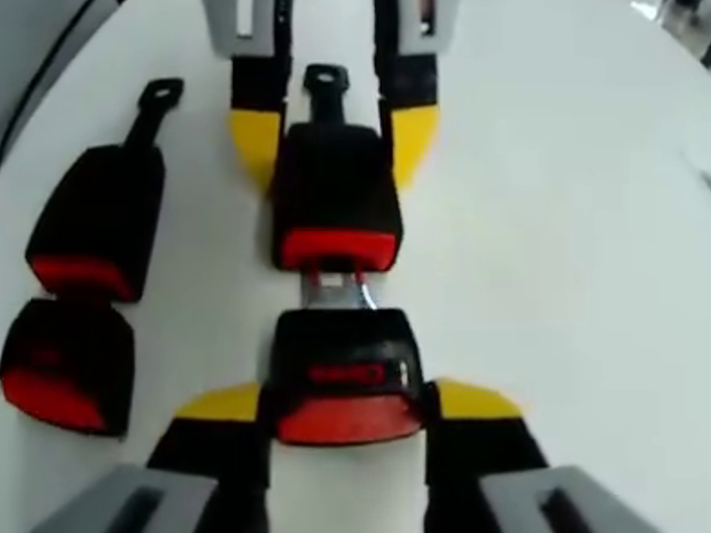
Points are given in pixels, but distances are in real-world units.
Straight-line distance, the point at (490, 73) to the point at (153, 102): 25.6 cm.
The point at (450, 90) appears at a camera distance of 25.0 cm.
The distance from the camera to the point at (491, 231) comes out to 19.1 cm.
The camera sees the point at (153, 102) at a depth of 19.5 cm.
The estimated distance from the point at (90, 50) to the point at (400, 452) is 35.9 cm.
